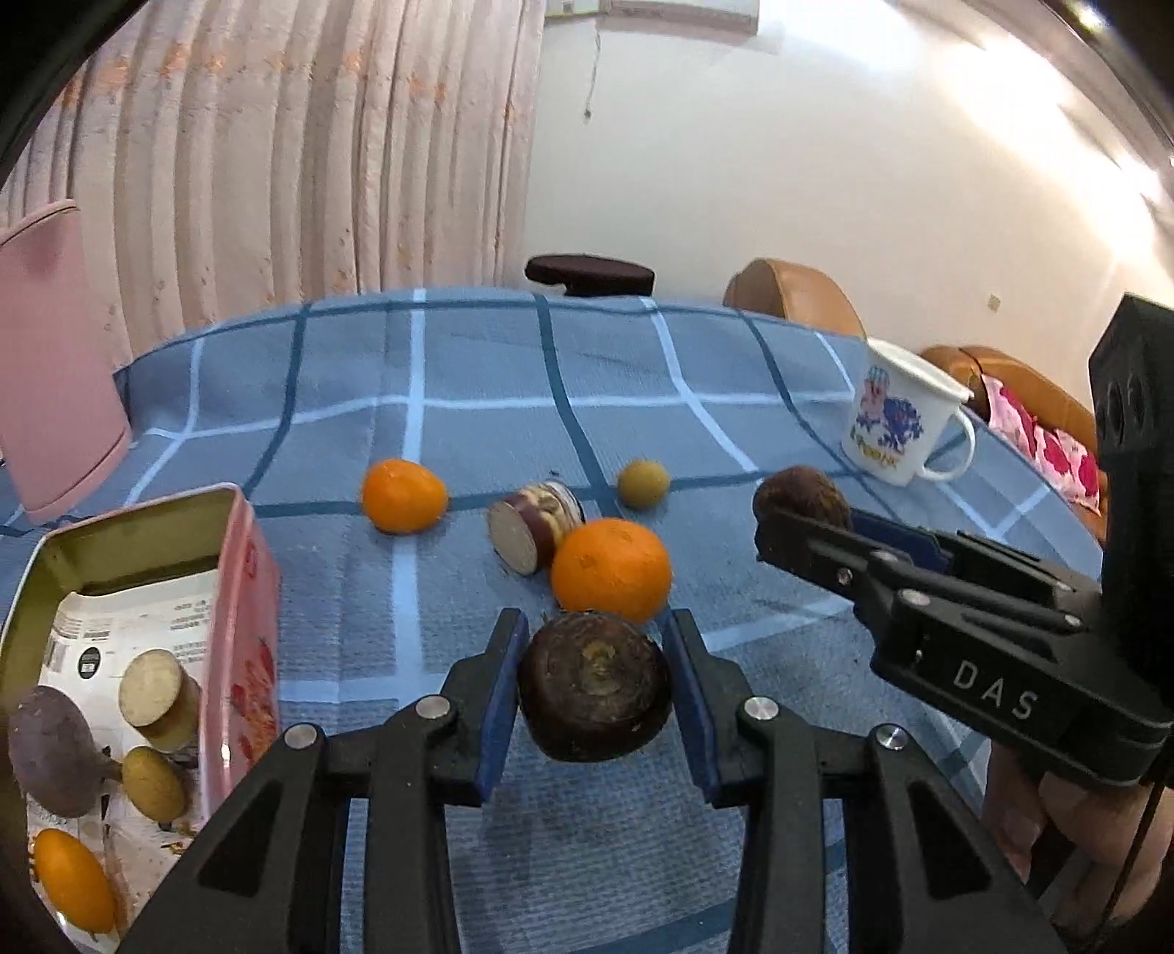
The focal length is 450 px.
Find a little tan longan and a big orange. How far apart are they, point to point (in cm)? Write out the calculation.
Little tan longan: at (643, 483), depth ≈ 23.4 cm
Big orange: at (611, 571), depth ≈ 16.2 cm
Offset in the image plane ≈ 4.0 cm
Depth offset = 23.4 − 16.2 = 7.2 cm
Total distance = √(offset in the image plane² + depth offset²) = √(4.0² + 7.2²) = 8.2 cm
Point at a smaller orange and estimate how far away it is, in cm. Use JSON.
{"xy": [404, 495], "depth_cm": 19.1}
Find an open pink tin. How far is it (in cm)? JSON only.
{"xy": [243, 609], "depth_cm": 11.9}
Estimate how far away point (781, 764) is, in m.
0.060
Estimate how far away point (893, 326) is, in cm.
201.8
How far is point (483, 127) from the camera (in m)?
1.466
